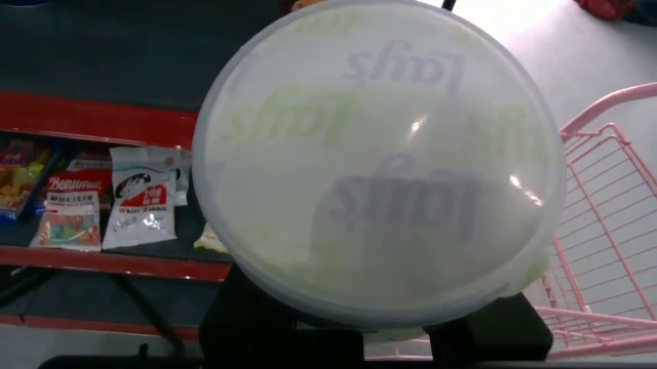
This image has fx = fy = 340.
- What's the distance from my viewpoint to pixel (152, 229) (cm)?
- ~67.0 centimetres
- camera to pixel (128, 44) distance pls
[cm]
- ~38.1 centimetres
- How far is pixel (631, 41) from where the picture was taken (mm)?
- ~2575 millimetres
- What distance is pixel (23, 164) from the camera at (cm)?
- ~70.3 centimetres
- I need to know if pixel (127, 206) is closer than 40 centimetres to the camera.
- No
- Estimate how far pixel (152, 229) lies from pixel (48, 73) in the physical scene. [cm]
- ~39.5 centimetres
